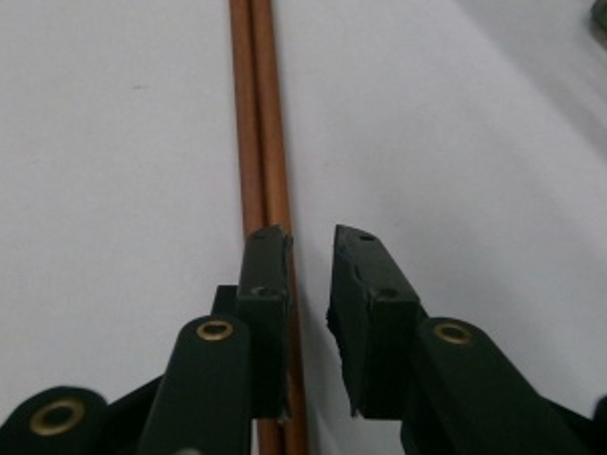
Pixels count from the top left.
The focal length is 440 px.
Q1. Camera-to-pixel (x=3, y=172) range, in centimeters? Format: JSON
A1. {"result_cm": 13.6}

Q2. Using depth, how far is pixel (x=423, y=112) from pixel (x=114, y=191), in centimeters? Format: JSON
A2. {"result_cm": 10.5}

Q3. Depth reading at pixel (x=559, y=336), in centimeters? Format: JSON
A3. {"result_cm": 12.3}

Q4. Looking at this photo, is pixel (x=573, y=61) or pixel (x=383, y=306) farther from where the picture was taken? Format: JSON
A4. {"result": "pixel (x=573, y=61)"}

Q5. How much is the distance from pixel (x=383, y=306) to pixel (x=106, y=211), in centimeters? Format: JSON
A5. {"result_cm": 9.7}

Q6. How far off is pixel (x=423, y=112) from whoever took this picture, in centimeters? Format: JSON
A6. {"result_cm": 15.1}

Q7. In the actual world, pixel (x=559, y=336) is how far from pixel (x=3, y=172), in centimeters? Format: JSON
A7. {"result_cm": 17.4}

